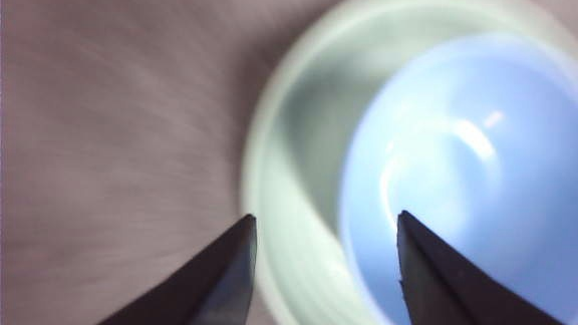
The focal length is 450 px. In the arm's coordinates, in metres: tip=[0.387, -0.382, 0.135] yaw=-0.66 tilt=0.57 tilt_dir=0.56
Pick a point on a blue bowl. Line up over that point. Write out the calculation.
Blue bowl: pixel (494, 138)
Going straight down, the gripper lands at: (289, 215)
Offset right in the image ≈ 0.110 m
Offset up in the image ≈ 0.039 m
Image right, in the arm's axes = (cos(yaw), sin(yaw)) = (cos(-0.66), sin(-0.66)) = (0.790, -0.613)
Image up, in the arm's axes = (-sin(yaw), cos(yaw)) = (0.613, 0.790)
Move = offset right · image right + offset up · image up = 0.110 · (0.790, -0.613) + 0.039 · (0.613, 0.790) = (0.111, -0.037) m
Target = tip + move = (0.387, -0.382) + (0.111, -0.037) = (0.498, -0.419) m
Length of the move = √(0.111² + (-0.037)²) = 0.117 m
Lined up already (within 0.02 m)? 0.117 ≥ 0.02, so no
